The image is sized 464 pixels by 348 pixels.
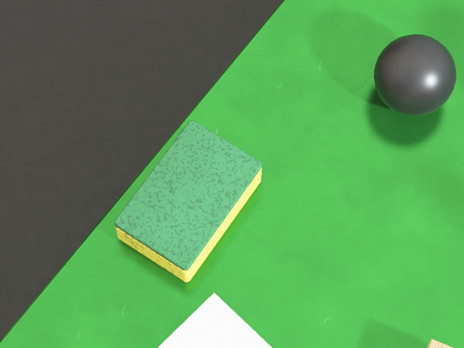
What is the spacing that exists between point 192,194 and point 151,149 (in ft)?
2.72

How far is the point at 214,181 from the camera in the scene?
1017 millimetres

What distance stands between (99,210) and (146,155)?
0.10 meters

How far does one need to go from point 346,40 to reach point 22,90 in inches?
34.06

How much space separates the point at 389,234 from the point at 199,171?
162 mm

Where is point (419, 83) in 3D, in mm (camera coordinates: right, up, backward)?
(148, 72, -1022)

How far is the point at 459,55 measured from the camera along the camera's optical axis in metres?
1.10

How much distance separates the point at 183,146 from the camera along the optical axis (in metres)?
1.03

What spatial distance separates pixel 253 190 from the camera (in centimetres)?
104.7

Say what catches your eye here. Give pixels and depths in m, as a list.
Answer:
- ball [415, 75]: 1.021 m

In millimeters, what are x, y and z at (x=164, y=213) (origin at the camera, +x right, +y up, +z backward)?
(-53, -31, -1007)

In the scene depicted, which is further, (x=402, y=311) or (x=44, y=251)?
(x=44, y=251)

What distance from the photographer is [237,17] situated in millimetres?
1915

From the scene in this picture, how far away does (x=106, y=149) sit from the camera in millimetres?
1836

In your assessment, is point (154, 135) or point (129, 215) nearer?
point (129, 215)

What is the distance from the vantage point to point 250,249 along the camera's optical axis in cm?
103.3

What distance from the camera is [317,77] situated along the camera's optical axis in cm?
109.0
